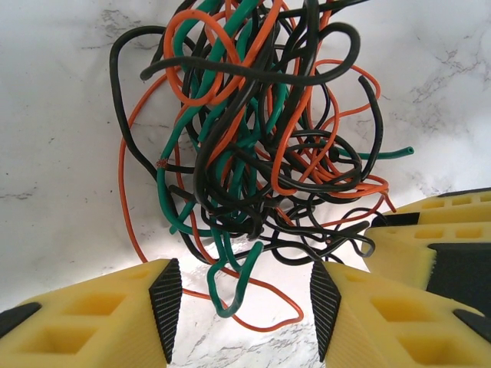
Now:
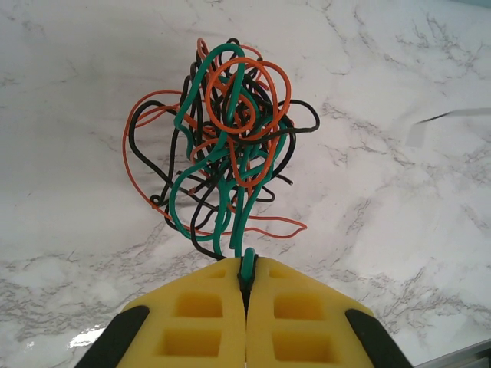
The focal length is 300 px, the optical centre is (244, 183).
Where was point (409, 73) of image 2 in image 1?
out of view
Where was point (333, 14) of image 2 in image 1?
out of view
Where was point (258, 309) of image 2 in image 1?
on the gripper
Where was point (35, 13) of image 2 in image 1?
out of view
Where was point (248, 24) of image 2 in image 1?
out of view
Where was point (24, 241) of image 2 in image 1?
out of view
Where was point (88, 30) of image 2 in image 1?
out of view
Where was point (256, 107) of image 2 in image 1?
moved
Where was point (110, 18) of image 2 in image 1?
out of view
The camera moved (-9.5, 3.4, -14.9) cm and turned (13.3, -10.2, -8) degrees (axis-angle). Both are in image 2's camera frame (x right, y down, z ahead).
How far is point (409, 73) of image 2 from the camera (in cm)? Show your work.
Match in image 1: out of view, so can't triangulate
Depth: about 31.3 cm
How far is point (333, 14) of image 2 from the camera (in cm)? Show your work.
Match in image 1: out of view, so can't triangulate
Depth: about 28.0 cm
